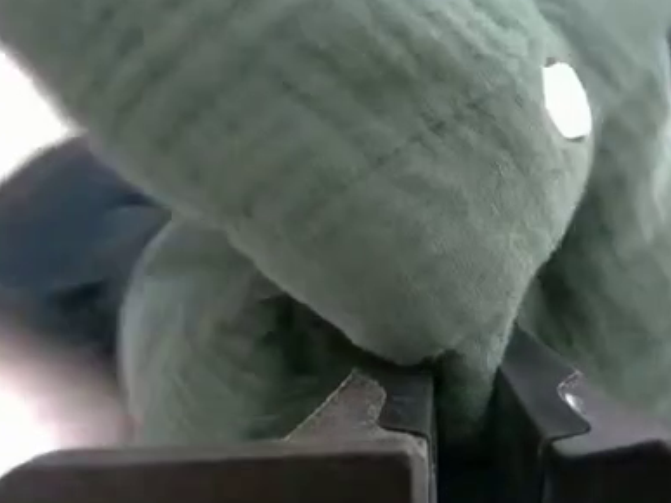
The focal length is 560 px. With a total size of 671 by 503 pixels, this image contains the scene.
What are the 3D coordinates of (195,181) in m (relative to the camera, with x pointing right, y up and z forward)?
(-0.020, 0.010, 0.086)

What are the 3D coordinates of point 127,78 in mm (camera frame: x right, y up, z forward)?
(-30, 25, 83)

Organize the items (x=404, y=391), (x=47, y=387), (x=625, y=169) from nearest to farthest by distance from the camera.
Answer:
1. (x=404, y=391)
2. (x=625, y=169)
3. (x=47, y=387)

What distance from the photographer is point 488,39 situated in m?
0.075

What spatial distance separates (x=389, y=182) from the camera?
3.03 inches

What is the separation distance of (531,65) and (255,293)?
0.059 m

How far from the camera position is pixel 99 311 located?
28.2cm

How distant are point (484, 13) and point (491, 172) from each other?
0.023m

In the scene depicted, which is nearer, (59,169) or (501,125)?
(501,125)

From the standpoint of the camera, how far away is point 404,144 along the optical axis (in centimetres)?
7.7

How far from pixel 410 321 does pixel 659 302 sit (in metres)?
0.058

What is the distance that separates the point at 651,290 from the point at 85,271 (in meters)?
0.257

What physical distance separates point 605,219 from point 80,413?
0.282 m

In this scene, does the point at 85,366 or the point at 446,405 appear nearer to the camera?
the point at 446,405

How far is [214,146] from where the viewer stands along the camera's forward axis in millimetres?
82

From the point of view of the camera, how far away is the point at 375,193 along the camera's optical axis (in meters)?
0.077

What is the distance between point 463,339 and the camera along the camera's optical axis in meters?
0.081

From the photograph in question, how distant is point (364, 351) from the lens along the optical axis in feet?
0.291

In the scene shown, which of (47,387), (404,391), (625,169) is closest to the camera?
(404,391)

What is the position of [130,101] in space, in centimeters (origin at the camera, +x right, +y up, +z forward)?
(-2.9, 2.2, 8.4)

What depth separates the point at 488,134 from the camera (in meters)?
0.077

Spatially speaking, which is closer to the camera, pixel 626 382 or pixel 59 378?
pixel 626 382
